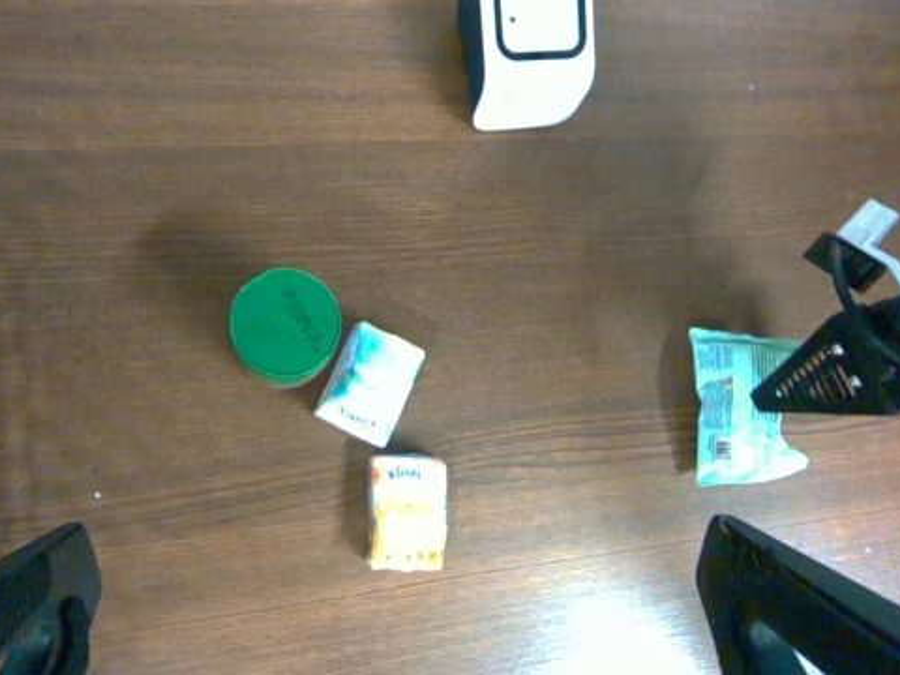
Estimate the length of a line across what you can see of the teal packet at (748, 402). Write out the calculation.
True size ≈ 11.6 cm
Endpoints: (745, 335), (753, 483)
Size in pixels = √((753 − 745)² + (483 − 335)²) = 148 px
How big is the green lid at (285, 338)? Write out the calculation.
True size ≈ 7.0 cm
Endpoints: (285, 269), (285, 385)
Size in pixels = 385 − 269 = 116 px
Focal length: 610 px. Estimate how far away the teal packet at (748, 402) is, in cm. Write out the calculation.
Depth = focal length × true size / size in pixels = 610 × 11.6 / 148 = 47.8 cm
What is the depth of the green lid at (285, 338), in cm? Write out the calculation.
Depth = focal length × true size / size in pixels = 610 × 7.0 / 116 = 36.8 cm
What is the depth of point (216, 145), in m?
0.455
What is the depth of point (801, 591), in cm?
7.4
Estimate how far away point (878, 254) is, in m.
0.406
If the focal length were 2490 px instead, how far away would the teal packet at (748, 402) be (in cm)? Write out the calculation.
Depth = focal length × true size / size in pixels = 2490 × 11.6 / 148 = 195.2 cm
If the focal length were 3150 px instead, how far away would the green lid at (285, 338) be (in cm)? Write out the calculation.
Depth = focal length × true size / size in pixels = 3150 × 7.0 / 116 = 190.1 cm
